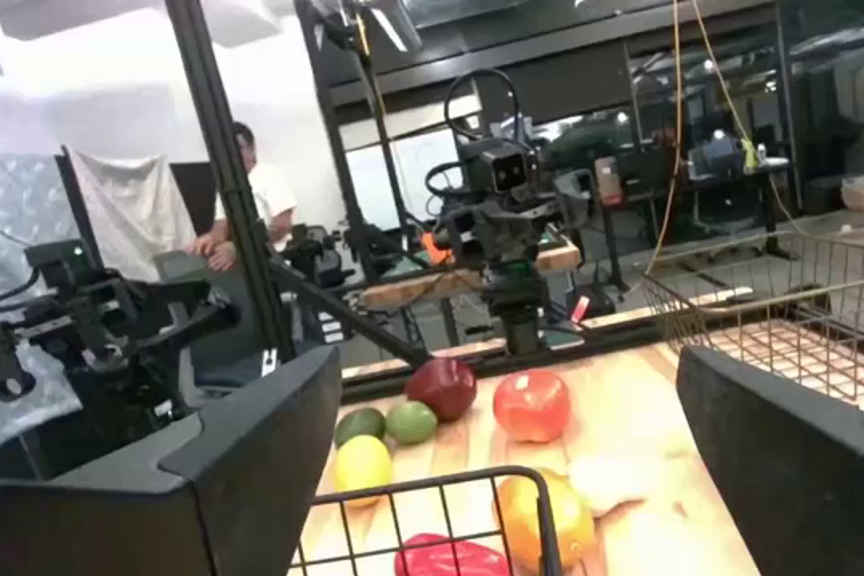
Operator: A shout from the camera bounces off each object. Which of the red pepper at (432,554) or the tomato at (531,395) sends its echo back quicker?
Robot: The red pepper.
Operator: To stretch a string straight from the camera to one object, which needs the longer string, the red pepper at (432,554) or the tomato at (531,395)?
Robot: The tomato.
